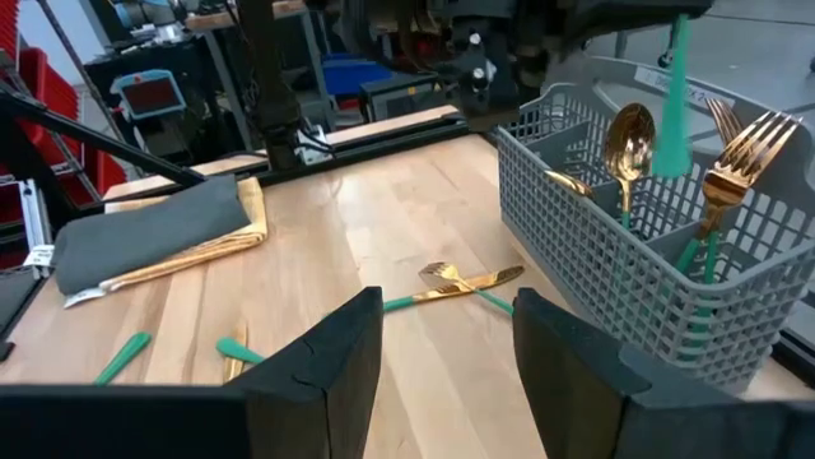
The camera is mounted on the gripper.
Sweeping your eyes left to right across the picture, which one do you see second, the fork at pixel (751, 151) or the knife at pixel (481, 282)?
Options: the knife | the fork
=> the fork
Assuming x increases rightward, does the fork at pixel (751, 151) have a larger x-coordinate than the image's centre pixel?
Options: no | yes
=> yes
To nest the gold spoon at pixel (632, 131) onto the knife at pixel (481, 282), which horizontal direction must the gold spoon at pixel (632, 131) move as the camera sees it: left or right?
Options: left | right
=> left
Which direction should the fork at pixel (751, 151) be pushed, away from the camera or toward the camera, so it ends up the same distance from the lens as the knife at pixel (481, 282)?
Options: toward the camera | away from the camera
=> away from the camera
